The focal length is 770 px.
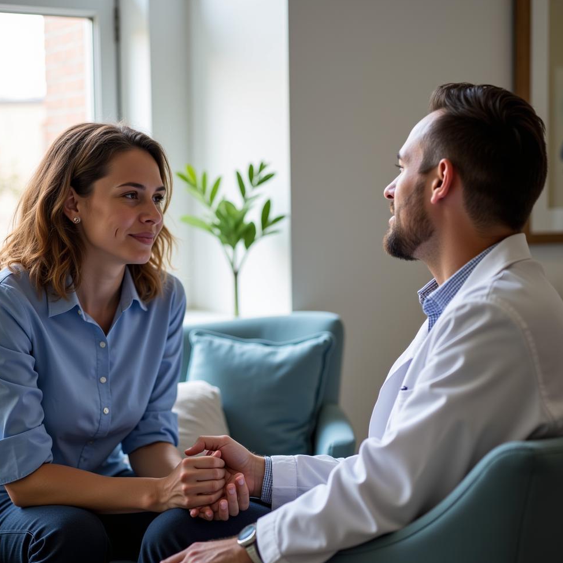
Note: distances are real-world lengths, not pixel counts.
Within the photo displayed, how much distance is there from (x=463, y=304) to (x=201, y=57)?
2355 millimetres

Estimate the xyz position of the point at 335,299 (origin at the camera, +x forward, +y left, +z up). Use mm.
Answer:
(3024, -214, -72)

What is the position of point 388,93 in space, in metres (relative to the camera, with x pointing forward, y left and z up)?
(3.08, -0.43, 0.76)

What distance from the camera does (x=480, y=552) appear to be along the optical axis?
1.10 meters

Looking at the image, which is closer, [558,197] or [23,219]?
[23,219]

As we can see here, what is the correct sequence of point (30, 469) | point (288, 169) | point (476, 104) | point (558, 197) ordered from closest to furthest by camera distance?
point (476, 104), point (30, 469), point (288, 169), point (558, 197)

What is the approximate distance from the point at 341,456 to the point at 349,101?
57.9 inches

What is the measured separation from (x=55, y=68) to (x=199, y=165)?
71cm

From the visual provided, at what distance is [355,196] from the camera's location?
9.96ft

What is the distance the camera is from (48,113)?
3.14m

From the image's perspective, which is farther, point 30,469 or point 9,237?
point 9,237

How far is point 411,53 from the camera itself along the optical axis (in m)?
3.12

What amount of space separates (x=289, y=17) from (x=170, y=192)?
1.04 m

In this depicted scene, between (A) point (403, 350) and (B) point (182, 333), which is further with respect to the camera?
(A) point (403, 350)

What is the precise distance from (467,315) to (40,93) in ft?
8.02

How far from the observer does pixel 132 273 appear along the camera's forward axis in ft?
6.46

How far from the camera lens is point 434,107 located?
1.43 m

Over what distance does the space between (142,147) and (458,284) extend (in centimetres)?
90

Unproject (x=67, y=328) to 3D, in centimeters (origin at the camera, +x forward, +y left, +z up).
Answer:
(175, 49, -11)

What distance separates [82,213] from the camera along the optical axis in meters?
1.81

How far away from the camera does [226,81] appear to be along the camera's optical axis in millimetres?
3128

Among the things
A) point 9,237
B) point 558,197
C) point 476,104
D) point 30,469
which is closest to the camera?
point 476,104

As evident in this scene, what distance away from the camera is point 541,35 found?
3.41 meters
